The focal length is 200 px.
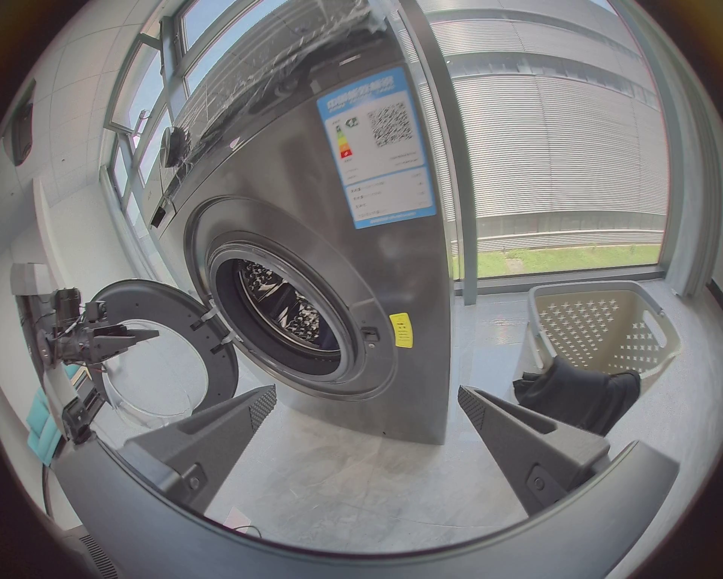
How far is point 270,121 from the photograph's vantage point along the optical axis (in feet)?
0.417

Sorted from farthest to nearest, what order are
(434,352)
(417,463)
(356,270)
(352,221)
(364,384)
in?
(417,463), (364,384), (434,352), (356,270), (352,221)

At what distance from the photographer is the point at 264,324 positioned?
0.469 metres

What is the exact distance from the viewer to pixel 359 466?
44.6 centimetres

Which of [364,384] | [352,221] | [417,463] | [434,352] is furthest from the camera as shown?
[417,463]

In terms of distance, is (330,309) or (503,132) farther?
(503,132)

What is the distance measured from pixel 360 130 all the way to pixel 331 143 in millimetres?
25

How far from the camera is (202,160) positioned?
16.5 centimetres

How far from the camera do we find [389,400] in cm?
33.1

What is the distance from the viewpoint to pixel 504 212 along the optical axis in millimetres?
739

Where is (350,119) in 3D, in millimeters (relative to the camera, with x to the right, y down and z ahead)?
(-8, -123, 114)

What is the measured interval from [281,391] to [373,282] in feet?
1.777

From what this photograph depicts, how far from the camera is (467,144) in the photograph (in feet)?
1.735

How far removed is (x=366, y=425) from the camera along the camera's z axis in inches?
18.50

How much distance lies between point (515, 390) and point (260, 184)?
0.584m

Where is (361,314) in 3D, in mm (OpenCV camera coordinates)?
(0, 31, 233)

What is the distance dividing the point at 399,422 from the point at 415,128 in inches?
19.58

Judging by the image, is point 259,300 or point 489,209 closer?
point 259,300

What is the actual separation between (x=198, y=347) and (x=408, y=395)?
1.545 ft

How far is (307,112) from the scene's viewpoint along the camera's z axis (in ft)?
0.383

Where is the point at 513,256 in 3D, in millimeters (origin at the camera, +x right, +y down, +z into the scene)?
(762, -167, 825)

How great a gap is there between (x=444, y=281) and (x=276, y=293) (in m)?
0.531

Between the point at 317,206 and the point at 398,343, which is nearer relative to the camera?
the point at 317,206
